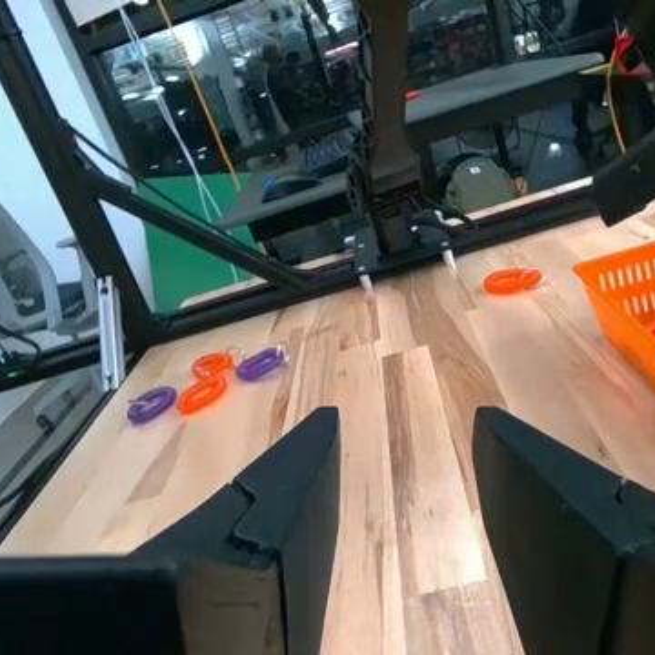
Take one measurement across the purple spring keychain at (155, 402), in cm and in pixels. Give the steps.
Physical size ≈ 5.0 cm
Opposite edges: (128, 417), (175, 393)
Size in the image = sqrt((175 - 128)^2 + (417 - 393)^2) = 53 px
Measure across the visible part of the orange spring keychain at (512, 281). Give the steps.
Physical size ≈ 5.9 cm
Opposite edges: (484, 281), (541, 281)
Size in the image = 541 - 484 = 57 px
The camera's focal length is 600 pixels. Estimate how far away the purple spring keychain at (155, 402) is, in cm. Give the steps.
Depth = focal length * physical size / size in the image = 600 * 5.0 / 53 = 56.6 cm
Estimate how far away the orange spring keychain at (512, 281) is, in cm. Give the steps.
Depth = focal length * physical size / size in the image = 600 * 5.9 / 57 = 62.1 cm
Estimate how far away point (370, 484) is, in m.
0.384
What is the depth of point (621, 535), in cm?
6.2
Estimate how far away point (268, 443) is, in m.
0.472
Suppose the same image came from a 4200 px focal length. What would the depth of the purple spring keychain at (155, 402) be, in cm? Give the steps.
Depth = focal length * physical size / size in the image = 4200 * 5.0 / 53 = 396.2 cm
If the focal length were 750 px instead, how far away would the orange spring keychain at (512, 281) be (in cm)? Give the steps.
Depth = focal length * physical size / size in the image = 750 * 5.9 / 57 = 77.6 cm
